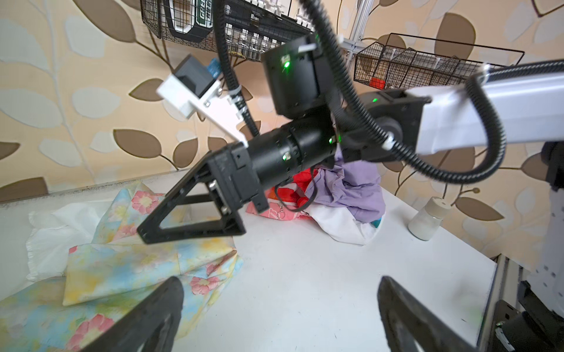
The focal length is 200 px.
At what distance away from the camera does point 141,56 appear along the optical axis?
440 mm

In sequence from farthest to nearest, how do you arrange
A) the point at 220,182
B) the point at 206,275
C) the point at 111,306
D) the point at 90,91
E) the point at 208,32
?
the point at 90,91
the point at 208,32
the point at 206,275
the point at 111,306
the point at 220,182

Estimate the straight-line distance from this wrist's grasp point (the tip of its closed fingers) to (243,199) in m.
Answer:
0.09

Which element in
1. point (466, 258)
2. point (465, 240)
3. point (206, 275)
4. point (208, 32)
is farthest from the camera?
point (465, 240)

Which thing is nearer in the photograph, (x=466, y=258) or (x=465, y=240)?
(x=466, y=258)

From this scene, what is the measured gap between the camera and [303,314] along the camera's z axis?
34.2 centimetres

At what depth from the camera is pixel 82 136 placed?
44.5cm

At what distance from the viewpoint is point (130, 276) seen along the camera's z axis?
0.28m

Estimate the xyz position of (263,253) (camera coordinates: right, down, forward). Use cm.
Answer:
(-3.9, 15.8, 42.5)

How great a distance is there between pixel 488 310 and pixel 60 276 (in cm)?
79.1

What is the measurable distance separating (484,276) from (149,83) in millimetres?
936

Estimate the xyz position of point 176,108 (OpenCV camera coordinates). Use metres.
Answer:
(-0.098, -0.058, 0.182)

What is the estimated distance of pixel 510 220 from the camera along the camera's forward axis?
0.56 m

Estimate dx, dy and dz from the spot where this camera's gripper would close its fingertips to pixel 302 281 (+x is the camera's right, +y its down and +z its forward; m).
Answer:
(0.042, 0.146, 0.297)

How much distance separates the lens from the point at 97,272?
0.28m

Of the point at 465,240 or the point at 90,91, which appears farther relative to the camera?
the point at 465,240

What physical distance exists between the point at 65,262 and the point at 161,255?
17.5cm

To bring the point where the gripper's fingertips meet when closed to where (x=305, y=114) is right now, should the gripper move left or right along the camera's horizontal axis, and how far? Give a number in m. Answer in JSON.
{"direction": "right", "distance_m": 0.027}

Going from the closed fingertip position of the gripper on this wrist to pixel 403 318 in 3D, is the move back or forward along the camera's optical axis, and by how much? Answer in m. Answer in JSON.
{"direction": "back", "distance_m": 0.019}

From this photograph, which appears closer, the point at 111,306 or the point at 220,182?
the point at 220,182

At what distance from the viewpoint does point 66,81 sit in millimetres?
392

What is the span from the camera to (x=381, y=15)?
714mm

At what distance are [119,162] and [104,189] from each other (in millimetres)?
73

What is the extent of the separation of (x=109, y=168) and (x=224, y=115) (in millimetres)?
493

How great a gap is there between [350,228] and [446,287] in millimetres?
235

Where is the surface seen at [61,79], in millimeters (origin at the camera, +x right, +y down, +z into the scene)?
(-433, -177, 387)

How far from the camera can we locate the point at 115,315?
25.2cm
